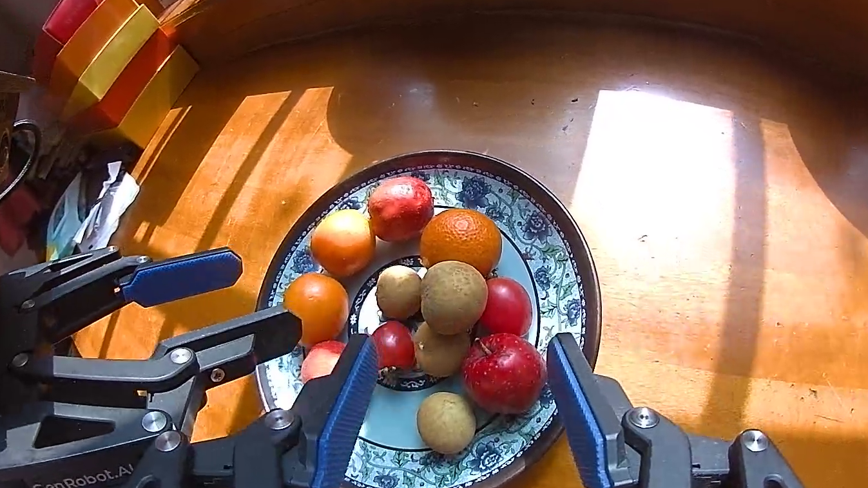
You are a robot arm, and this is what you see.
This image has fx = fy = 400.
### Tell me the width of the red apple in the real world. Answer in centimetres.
3.0 cm

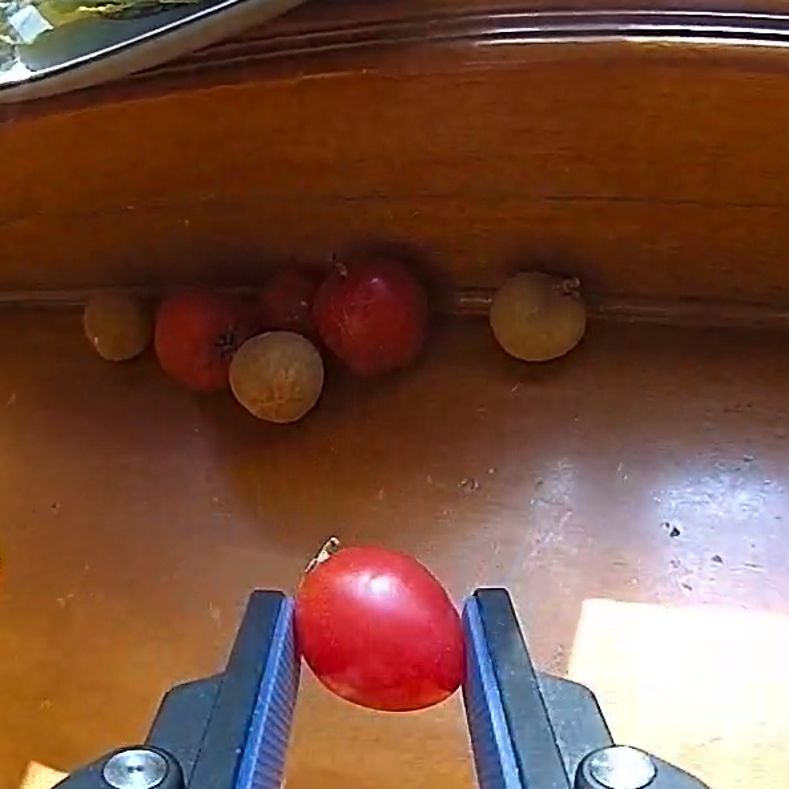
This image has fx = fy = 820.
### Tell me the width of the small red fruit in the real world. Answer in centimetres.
2.4 cm

